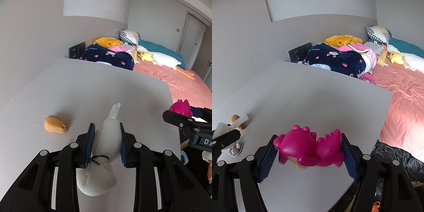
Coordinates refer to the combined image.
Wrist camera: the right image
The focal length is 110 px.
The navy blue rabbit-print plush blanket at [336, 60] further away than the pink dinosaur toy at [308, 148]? Yes
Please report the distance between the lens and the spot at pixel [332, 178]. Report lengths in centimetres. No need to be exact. 14 cm
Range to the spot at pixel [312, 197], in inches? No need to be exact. 5 in
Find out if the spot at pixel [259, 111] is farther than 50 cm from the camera No
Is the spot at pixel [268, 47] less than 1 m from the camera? Yes
